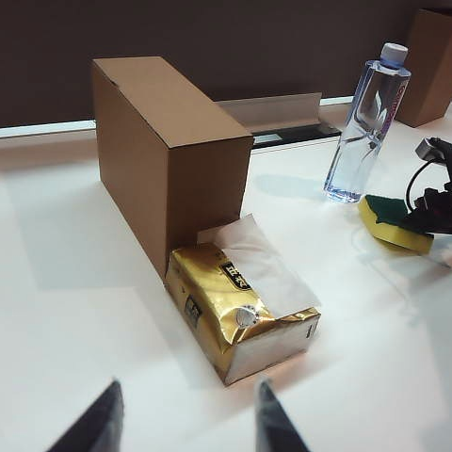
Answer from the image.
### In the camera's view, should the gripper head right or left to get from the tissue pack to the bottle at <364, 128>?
right

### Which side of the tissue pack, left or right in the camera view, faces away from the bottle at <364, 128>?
left

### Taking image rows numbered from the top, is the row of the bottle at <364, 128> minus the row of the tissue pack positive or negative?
negative

